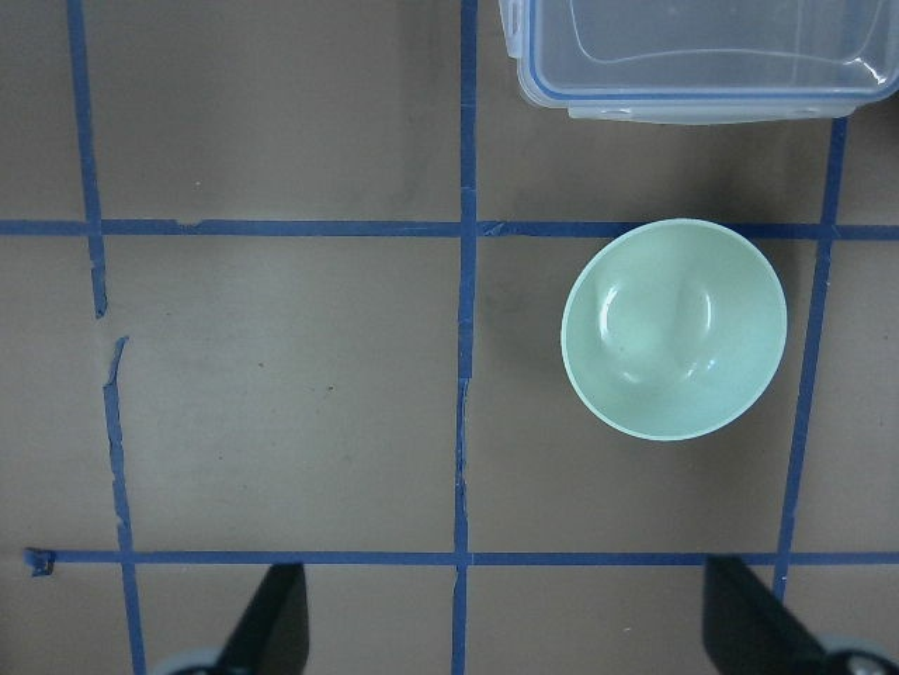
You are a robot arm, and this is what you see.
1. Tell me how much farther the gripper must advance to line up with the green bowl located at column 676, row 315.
That'd be 28.8 cm.
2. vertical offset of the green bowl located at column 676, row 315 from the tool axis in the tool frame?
For the arm to point straight at the green bowl located at column 676, row 315, its up/down shift in the tool frame is 4.1 cm up.
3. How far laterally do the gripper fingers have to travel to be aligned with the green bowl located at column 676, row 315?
Roughly 13.8 cm to the right for the green bowl located at column 676, row 315.
